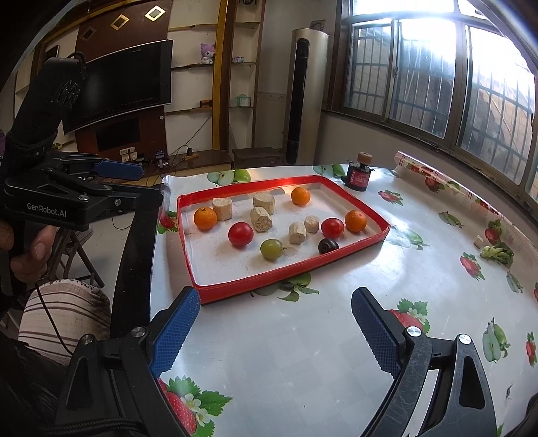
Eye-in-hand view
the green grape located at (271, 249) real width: 2.8 centimeters
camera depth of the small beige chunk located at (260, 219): 29.3 centimeters
